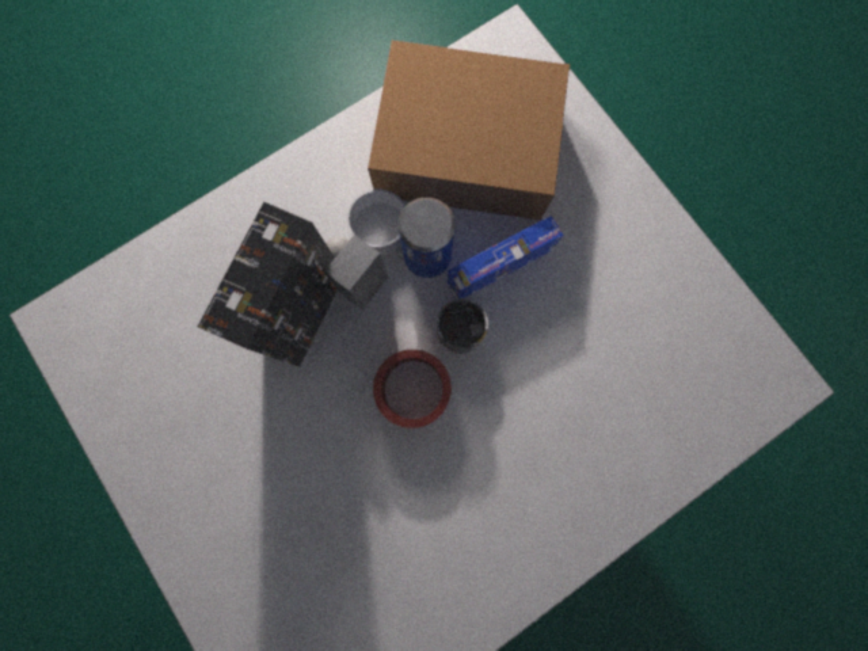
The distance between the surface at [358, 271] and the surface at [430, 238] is 0.091 m.
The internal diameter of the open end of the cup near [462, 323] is 0.059 m.
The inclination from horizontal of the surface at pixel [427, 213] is 0 degrees.
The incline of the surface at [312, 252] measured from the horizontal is 90 degrees.
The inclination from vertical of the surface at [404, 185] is 0 degrees.
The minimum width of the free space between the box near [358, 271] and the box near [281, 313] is 0.007 m.
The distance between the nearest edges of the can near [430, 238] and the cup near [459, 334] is 0.048 m.
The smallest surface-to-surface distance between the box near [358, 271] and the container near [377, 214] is 0.011 m.
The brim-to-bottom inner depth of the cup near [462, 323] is 0.045 m.
